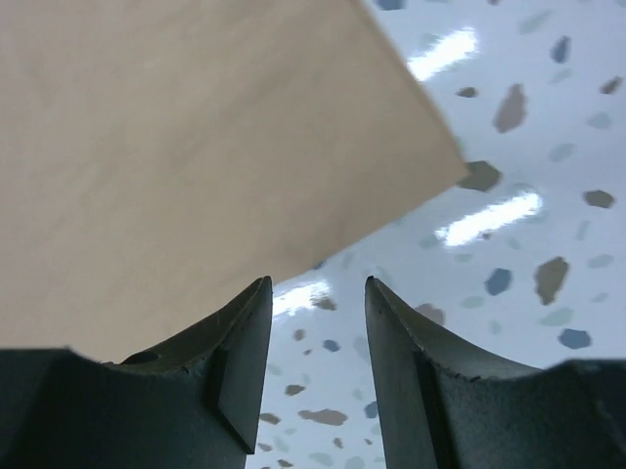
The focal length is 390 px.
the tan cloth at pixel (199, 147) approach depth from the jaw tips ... 4 inches.
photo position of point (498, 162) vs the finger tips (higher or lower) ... Higher.
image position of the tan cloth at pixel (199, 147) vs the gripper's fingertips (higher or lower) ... Higher.
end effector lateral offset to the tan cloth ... Left: 3 inches.
